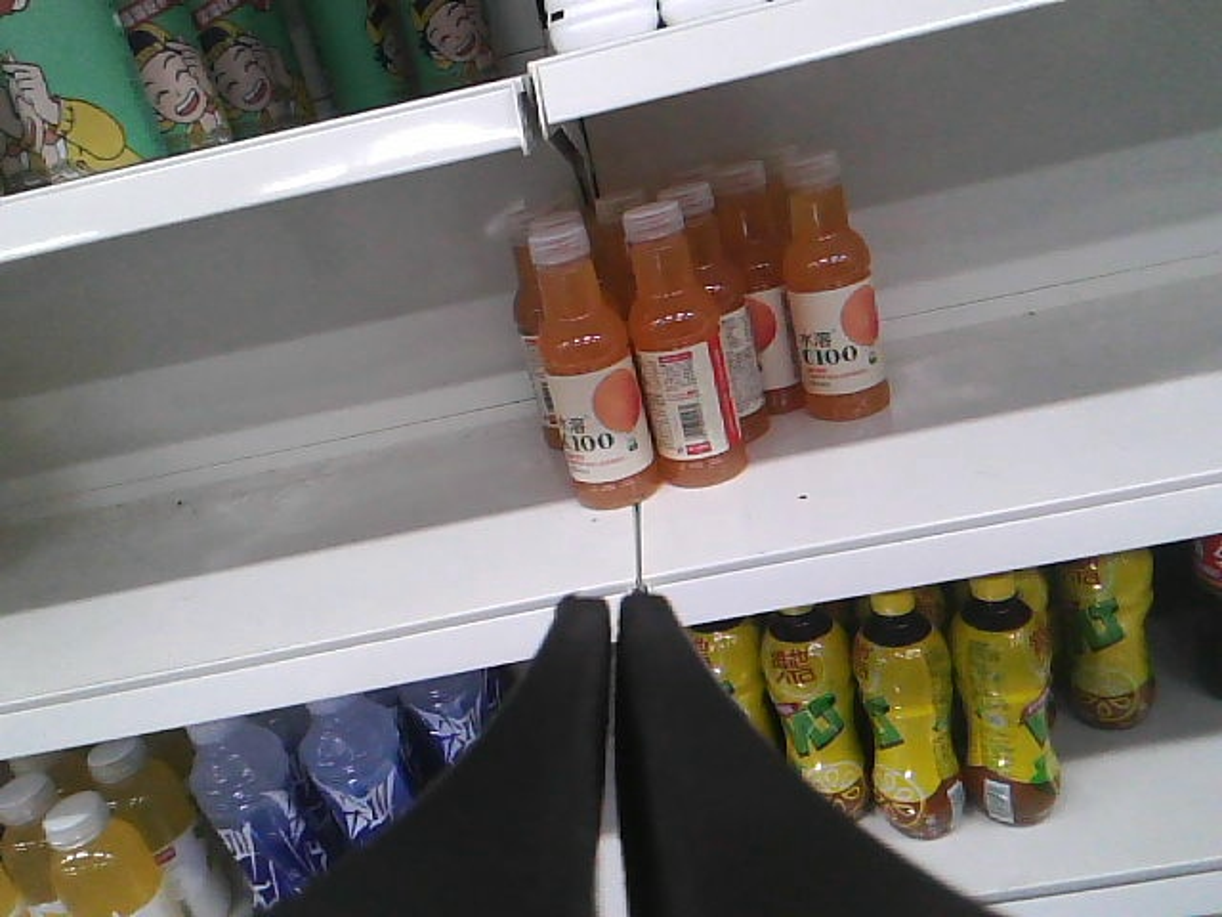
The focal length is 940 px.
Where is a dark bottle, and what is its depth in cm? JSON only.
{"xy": [1207, 631], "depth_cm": 76.6}
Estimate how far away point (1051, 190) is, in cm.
80.9
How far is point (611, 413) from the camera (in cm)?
64.5
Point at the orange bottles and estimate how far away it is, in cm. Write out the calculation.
Location: (659, 344)
Edge pixels: (648, 204), (709, 486)
Size in pixels = sqrt((709 - 648)^2 + (486 - 204)^2) = 289 px
True size ≈ 19.9 cm
Distance from the camera = focal length * true size / size in pixels = 940 * 19.9 / 289 = 64.7 cm
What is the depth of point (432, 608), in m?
0.60
